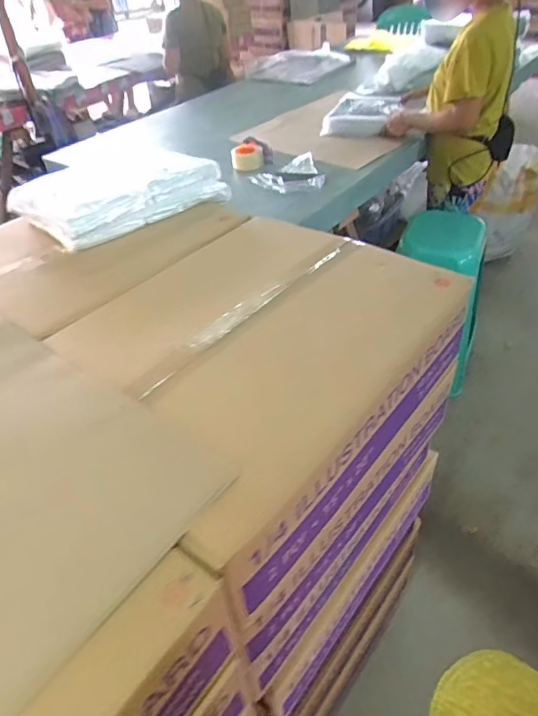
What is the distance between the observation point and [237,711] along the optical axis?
560 millimetres

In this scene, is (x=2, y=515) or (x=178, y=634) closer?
(x=178, y=634)

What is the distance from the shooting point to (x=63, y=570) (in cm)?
65.1

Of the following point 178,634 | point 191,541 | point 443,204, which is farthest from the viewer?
point 443,204

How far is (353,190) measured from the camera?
1582 millimetres

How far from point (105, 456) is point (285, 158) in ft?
6.012

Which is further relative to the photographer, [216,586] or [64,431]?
[64,431]

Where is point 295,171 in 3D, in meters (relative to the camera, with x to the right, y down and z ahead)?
(0.091, -0.636, 1.696)

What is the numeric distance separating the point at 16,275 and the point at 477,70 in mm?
1570

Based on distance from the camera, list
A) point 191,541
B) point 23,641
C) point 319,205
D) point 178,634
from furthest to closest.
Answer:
point 319,205 > point 23,641 > point 191,541 > point 178,634

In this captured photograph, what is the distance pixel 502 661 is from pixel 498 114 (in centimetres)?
200.5

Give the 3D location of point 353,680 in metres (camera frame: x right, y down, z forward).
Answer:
(0.191, 0.730, 1.128)

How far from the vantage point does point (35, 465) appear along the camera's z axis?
64.9 centimetres

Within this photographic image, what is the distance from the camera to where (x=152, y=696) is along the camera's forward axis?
377 millimetres

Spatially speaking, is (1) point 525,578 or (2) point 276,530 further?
(1) point 525,578

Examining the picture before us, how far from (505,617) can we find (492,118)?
169.4cm

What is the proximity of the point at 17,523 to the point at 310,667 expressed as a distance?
514 mm

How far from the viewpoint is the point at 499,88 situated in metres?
1.671

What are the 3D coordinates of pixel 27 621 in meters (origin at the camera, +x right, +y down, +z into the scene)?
(-0.307, 0.336, 0.635)

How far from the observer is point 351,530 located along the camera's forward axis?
0.682 m

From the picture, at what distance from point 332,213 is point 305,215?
8.6cm

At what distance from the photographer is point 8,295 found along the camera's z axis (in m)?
0.750

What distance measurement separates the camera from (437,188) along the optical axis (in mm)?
2066
